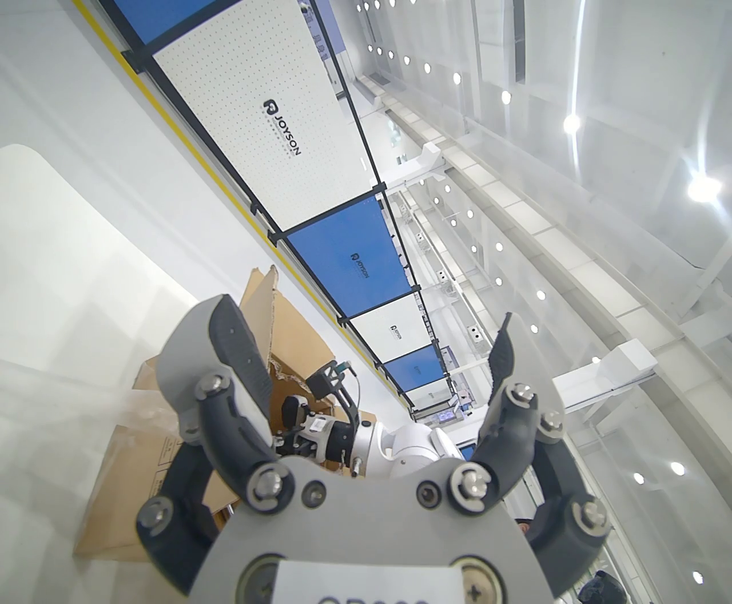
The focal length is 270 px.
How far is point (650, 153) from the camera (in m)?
3.68
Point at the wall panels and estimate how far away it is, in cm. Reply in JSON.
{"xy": [275, 131], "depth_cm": 196.5}
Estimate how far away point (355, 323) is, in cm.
370.8
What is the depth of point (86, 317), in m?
0.34
